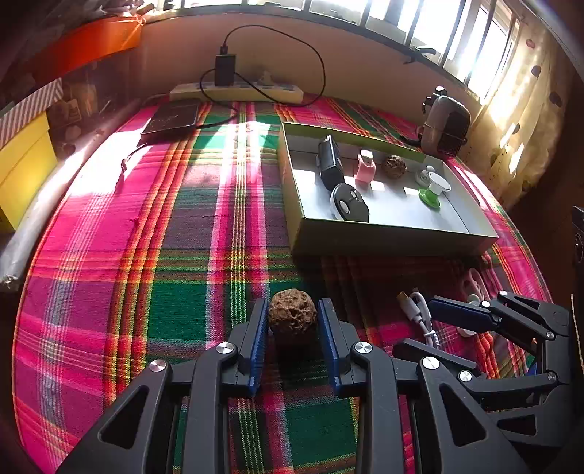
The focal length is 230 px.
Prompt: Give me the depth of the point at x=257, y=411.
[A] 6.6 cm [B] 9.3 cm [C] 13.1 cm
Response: B

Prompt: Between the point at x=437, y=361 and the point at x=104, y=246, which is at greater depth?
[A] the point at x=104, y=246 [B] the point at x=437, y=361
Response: A

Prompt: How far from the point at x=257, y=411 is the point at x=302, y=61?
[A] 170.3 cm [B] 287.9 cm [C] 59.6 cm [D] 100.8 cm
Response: C

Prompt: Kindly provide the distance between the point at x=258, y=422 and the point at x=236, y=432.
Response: 1.3 cm

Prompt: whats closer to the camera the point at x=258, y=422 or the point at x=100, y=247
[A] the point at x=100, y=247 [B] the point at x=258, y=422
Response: B

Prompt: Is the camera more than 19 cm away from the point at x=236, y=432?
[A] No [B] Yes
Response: A

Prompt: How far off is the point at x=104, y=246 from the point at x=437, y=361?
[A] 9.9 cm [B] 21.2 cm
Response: B

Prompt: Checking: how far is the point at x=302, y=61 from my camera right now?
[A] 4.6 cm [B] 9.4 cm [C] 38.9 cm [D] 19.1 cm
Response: C

